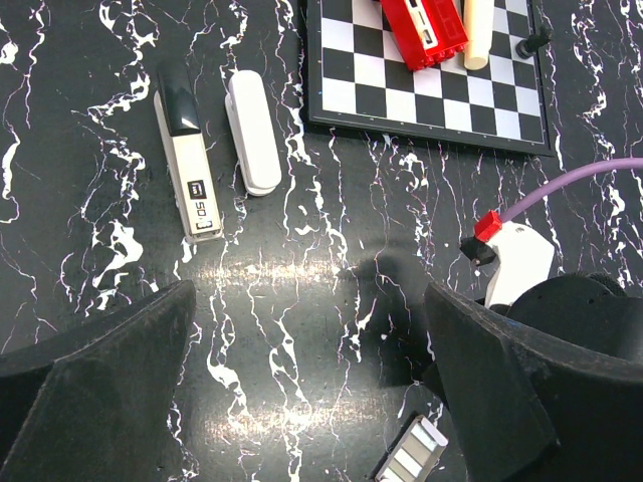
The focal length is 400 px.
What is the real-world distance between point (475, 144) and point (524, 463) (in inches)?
16.38

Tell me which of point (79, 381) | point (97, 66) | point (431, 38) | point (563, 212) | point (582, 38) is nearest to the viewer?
point (79, 381)

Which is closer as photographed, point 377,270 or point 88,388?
point 88,388

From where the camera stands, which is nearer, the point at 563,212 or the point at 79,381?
the point at 79,381

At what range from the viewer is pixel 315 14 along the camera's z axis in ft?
1.35

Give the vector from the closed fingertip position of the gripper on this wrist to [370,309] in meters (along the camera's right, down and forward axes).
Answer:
(0.058, 0.047, 0.245)

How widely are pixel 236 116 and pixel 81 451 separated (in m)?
0.31

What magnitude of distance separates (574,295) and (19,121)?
424 mm

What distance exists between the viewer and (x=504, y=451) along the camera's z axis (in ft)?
0.29

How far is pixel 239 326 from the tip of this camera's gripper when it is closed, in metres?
0.22

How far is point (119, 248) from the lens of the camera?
13.19 inches

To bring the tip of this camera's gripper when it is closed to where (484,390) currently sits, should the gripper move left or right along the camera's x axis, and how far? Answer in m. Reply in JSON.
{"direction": "right", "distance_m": 0.045}

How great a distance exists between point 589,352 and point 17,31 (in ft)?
1.51

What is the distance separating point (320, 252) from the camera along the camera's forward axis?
1.277ft

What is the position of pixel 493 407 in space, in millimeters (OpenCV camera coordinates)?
(43, 39, 93)

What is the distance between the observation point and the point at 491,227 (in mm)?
293

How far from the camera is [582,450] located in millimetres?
65

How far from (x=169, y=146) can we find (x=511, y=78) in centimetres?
41.2

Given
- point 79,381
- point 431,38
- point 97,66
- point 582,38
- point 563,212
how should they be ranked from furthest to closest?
point 582,38
point 563,212
point 431,38
point 97,66
point 79,381

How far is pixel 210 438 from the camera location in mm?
331

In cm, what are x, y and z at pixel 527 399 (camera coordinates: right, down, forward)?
(4.3, 3.1, 7.9)

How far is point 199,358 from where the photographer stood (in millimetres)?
339

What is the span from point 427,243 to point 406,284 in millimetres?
53

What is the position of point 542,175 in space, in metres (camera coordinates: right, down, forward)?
(0.290, -0.088, 0.495)

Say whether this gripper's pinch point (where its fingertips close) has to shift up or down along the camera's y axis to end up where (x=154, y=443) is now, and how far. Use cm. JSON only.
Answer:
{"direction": "down", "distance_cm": 4.0}

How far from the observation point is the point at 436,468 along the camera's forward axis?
38.6 cm

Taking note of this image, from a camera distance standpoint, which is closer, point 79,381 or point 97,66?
point 79,381
